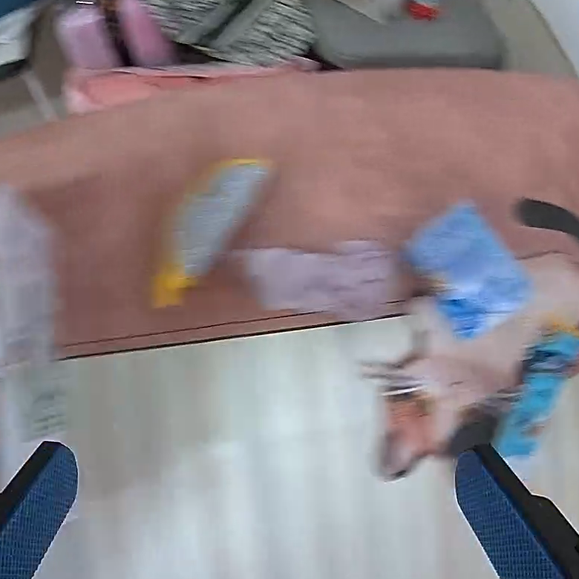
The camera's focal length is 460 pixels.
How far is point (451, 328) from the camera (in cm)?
34.3
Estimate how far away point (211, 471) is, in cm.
32.9
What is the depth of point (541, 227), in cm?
35.8
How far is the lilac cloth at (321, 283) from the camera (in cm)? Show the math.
Actual span ≈ 10.3 cm
Edge pixels: (254, 289), (396, 277)
Span in pixels = √((396 − 254)² + (289 − 277)²) = 143 px
Depth = focal length × actual span ÷ span in pixels = 460 × 10.3 ÷ 143 = 33.1 cm
